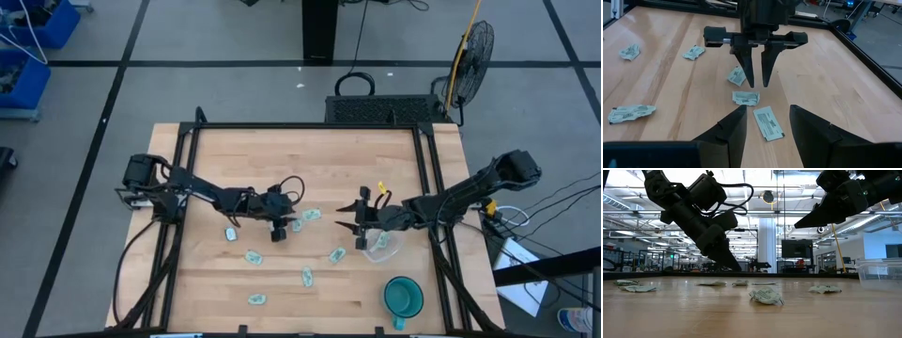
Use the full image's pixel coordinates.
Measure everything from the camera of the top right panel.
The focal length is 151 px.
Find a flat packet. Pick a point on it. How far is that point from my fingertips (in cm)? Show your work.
Where the fingertips would meet: at (767, 110), depth ≈ 10.9 cm
Flat packet: at (767, 122), depth ≈ 25.3 cm
Ahead = object depth - fingertip depth = 25.3 - 10.9 = 14.4 cm
Right of the fingertips ≈ 1.4 cm
Down from the fingertips ≈ 4.5 cm
Total distance = √(ahead² + right² + down²) = √(14.4² + 1.4² + 4.5²) = 15.2 cm
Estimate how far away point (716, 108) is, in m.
0.257
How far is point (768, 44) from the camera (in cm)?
26.1
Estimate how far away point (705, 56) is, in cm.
35.7
